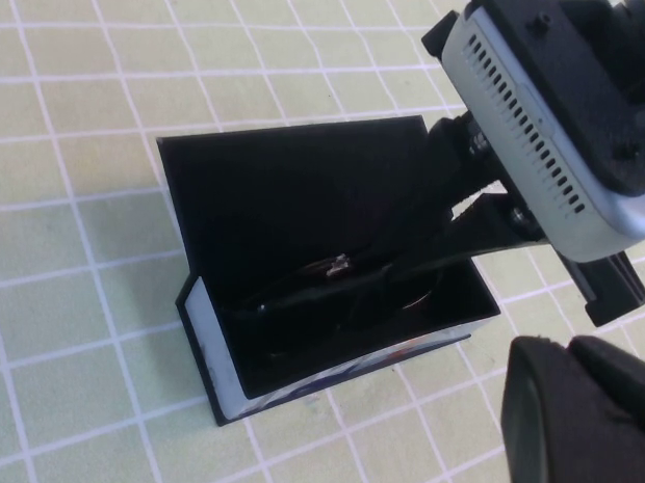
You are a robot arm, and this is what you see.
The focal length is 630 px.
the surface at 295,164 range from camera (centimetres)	32.1
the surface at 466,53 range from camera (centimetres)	19.0
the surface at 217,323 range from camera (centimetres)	28.1
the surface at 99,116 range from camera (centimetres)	35.8
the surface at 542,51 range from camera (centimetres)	17.0
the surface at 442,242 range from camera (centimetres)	25.2
